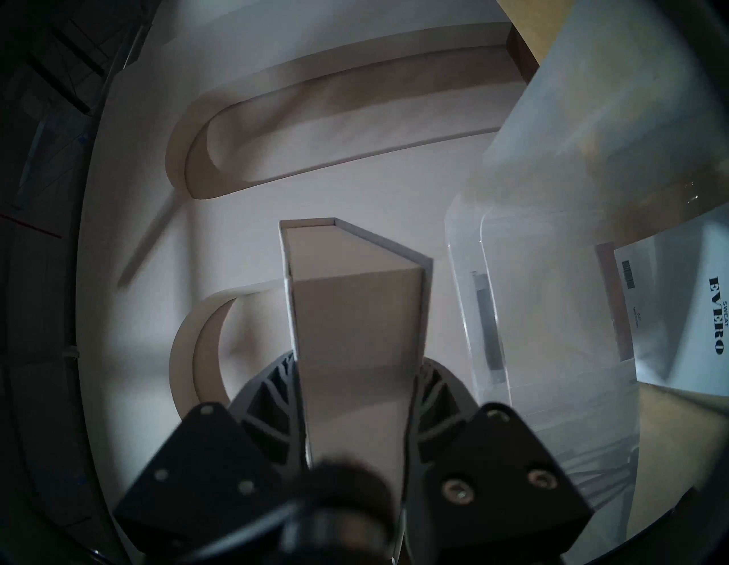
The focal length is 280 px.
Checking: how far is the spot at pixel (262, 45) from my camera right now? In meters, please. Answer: 1.51 m
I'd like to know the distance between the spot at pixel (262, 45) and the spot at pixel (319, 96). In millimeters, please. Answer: 515 mm
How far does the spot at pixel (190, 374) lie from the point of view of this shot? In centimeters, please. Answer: 138 cm
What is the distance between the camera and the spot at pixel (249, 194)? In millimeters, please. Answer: 1333 mm
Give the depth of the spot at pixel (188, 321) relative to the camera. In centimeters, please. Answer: 131 cm
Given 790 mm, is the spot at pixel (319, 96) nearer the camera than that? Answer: No
